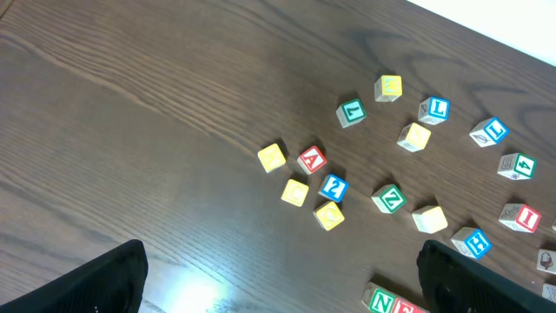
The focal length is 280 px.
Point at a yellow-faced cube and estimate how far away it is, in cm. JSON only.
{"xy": [327, 213], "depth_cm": 38.5}
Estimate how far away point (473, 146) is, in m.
0.441
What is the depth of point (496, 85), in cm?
45.9
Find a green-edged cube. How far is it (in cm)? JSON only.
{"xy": [350, 112], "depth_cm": 40.8}
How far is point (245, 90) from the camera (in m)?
0.437
